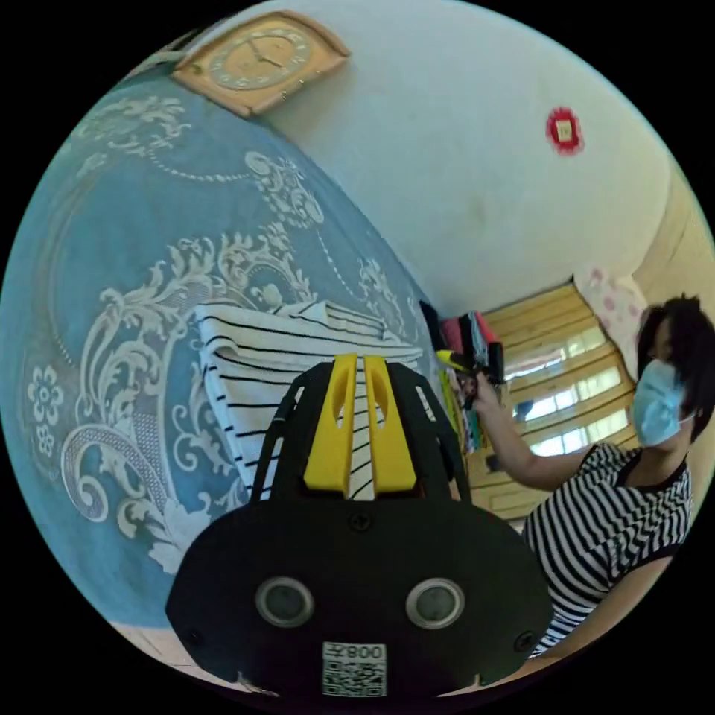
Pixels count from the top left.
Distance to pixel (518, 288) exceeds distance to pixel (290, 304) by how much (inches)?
About 40.6 inches
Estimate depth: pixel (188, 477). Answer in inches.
About 4.3 inches
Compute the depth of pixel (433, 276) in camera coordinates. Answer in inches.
About 45.9 inches
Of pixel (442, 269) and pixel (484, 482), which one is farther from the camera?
Pixel (484, 482)
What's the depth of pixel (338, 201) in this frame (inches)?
About 21.4 inches
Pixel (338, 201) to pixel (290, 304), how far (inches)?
About 20.4 inches
